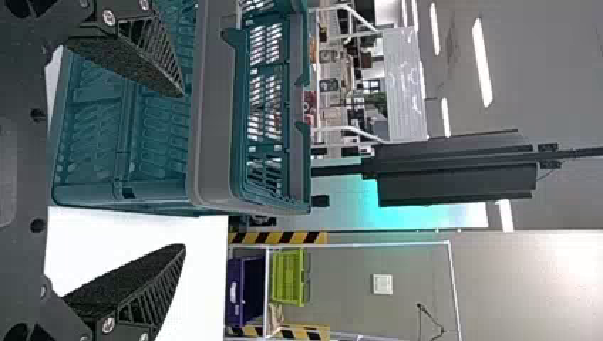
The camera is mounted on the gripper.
Q1. Which is at a greater distance from the camera, the teal basket at 216,121 or the tall black pole at 454,161?
A1. tall black pole

Q2. Which is at a greater distance from the camera, the white rack at 266,301 or the white table at 93,237?
A2. white rack

Q3. Which is at a greater distance from the camera, the purple bin at 248,289 or the spot at pixel 104,76?
A3. purple bin at 248,289

Q4. Which is at a greater distance from the camera, the lime green crate at 285,277 or the spot at pixel 585,215?
A4. spot at pixel 585,215

Q5. how far away is the spot at pixel 434,223 from the camera in this shot
I need it in feet.
A5. 6.9

Q6. Tell me how far it is between the tall black pole at 454,161 and the spot at pixel 125,256. I need it in feet.
A6. 4.5

Q7. Say whether the spot at pixel 305,273 is located less than 4 ft from the camera that shot this. Return a boolean.
A7. False

